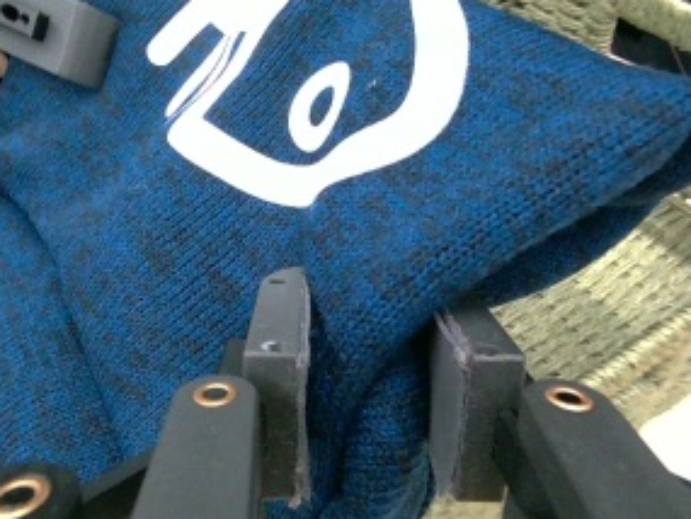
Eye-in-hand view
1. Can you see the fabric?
yes
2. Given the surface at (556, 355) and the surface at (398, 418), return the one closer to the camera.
the surface at (398, 418)
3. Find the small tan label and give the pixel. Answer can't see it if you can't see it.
can't see it
